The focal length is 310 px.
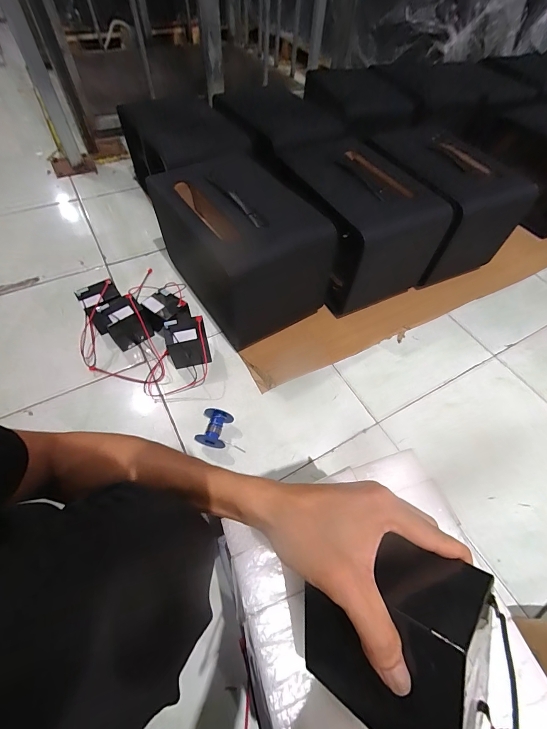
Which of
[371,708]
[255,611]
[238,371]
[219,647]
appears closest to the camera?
[371,708]

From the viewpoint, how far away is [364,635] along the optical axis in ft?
0.547

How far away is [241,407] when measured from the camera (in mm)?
719

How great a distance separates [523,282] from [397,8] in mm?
1310

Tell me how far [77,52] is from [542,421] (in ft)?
8.707

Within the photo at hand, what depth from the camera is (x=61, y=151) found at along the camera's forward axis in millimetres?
1284

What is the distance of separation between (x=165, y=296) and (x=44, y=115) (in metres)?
1.585

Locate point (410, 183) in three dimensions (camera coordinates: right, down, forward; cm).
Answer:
(31.4, -41.4, 71.4)

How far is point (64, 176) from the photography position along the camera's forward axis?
1.124 metres

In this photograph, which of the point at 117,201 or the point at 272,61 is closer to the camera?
the point at 117,201

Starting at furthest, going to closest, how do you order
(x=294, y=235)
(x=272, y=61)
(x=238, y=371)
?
(x=272, y=61) > (x=238, y=371) > (x=294, y=235)

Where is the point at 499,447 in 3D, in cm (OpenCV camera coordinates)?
(49.1, 18.0, 67.5)

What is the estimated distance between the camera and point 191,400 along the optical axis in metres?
0.718

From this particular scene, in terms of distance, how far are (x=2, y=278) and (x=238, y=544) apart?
101.4 centimetres

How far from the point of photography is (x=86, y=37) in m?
1.704

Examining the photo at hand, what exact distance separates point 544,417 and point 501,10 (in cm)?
182.5

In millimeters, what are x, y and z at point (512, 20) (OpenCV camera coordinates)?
(1069, -1543, 1394)

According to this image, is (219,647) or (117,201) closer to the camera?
(219,647)

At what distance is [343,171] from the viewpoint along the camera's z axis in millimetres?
741

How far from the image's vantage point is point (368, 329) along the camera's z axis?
0.836m

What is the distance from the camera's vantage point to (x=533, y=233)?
1.098 m

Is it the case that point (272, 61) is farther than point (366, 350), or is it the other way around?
point (272, 61)

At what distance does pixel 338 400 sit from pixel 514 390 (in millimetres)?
436
